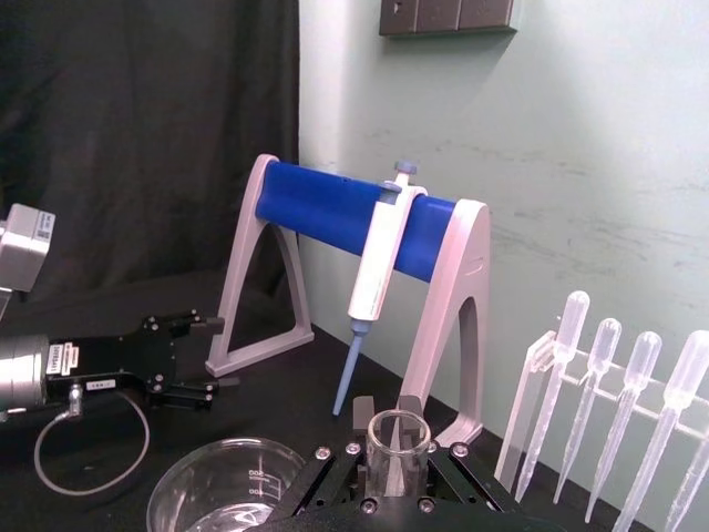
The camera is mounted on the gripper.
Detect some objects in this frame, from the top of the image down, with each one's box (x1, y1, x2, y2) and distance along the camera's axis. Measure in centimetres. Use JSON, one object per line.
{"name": "black curtain", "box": [0, 0, 299, 299], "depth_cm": 73.0}
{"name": "white and blue micropipette", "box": [332, 162, 427, 416], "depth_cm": 36.2}
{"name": "white and blue micropipette", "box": [515, 290, 589, 502], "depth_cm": 30.9}
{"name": "white and blue micropipette", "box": [554, 318, 621, 504], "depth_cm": 28.6}
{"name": "white and blue micropipette", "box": [613, 330, 709, 532], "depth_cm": 26.4}
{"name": "clear acrylic rack", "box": [495, 330, 709, 492], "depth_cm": 26.0}
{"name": "white and blue micropipette", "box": [585, 331, 661, 523], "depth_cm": 27.1}

